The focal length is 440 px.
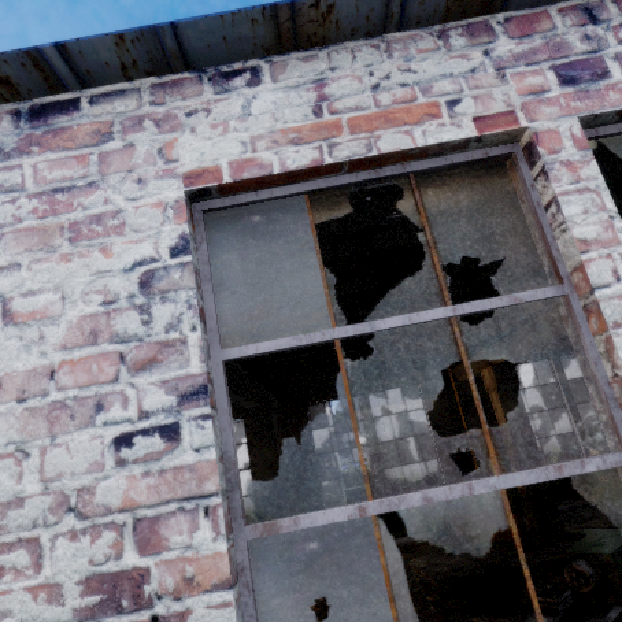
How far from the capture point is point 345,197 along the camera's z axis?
3122 millimetres

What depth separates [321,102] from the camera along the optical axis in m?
2.27

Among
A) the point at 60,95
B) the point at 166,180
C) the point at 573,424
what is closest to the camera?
the point at 166,180

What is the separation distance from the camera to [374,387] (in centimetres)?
1399

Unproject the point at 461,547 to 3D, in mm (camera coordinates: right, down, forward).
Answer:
(3522, 5564, 10226)

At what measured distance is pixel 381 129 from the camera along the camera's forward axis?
2.21 metres

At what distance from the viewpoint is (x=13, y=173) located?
2215 millimetres

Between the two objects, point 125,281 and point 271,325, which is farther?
point 271,325

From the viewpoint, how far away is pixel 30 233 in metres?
2.11

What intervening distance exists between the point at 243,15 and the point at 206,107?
0.45 metres

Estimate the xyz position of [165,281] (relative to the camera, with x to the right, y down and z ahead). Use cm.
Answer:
(-67, -13, 202)

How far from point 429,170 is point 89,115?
1796mm

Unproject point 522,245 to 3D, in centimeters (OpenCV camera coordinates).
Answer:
(243, -74, 506)

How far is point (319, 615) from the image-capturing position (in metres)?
7.64

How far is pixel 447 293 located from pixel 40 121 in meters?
5.05

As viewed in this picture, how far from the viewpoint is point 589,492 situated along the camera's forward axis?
42.2 ft

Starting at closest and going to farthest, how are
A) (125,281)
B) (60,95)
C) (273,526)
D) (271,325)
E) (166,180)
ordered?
(273,526)
(125,281)
(166,180)
(60,95)
(271,325)

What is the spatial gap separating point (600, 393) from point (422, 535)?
38.8 feet

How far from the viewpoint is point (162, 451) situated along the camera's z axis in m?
1.80

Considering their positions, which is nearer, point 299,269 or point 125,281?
point 125,281

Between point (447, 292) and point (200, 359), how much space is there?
4792mm

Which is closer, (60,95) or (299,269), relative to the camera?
(60,95)

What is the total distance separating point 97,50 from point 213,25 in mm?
575
